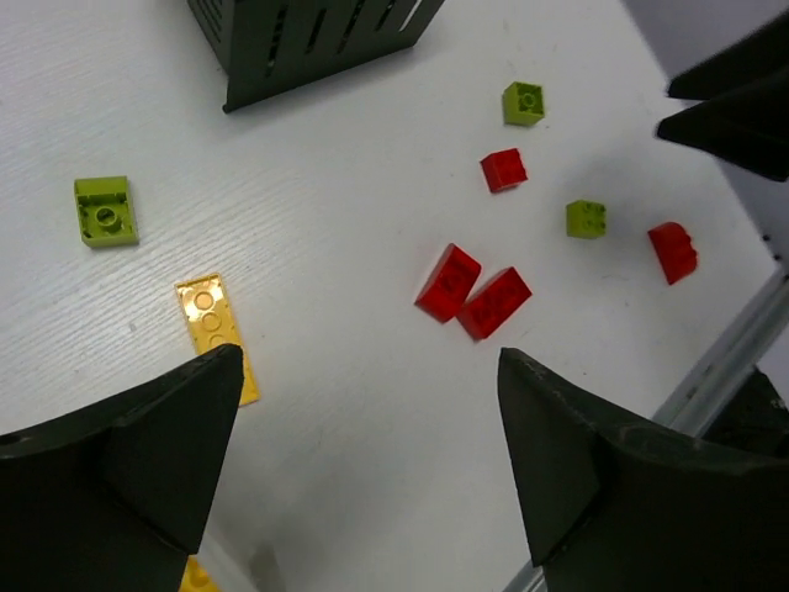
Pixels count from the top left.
Please say distance from gripper finger tip until the lime green lego @ (105,210).
=> 26.1 centimeters.
sideways move needed to align with the yellow lego @ (204,301)?
=> 12.6 centimeters to the left.
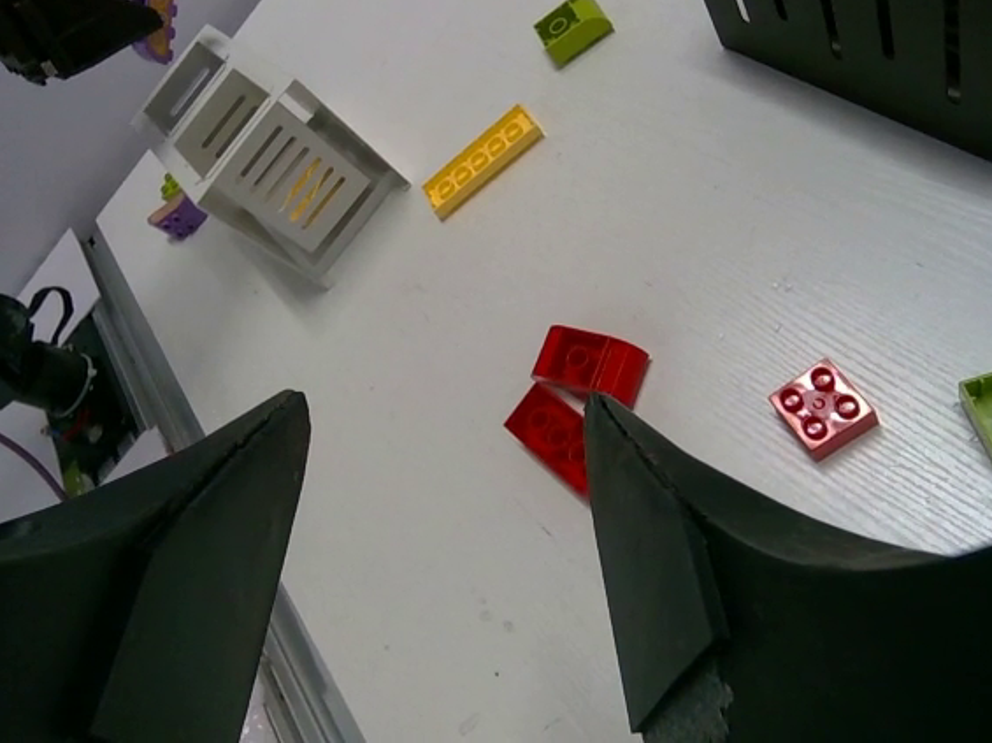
Please say distance from gripper finger tip until the lime green lego @ (576,23).
=> 42.9 centimeters.
sideways move needed to align with the yellow lego @ (515,132)?
=> 3.3 centimeters to the right.
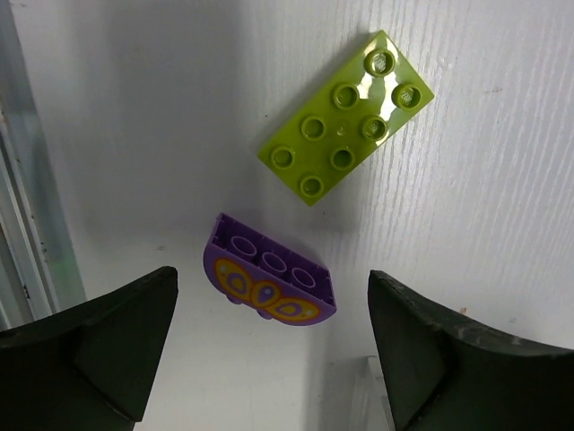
Please say distance from gripper finger tip until the lime green lego @ (375,93).
=> 7.7 centimeters.
sideways move needed to align with the purple lego @ (256,271)?
=> 0.5 centimeters to the left.
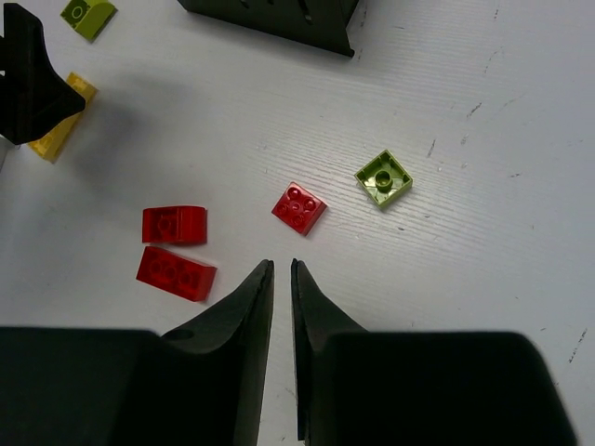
Please say distance from gripper finger tip until the lime green lego @ (385,180).
=> 17.0 centimeters.
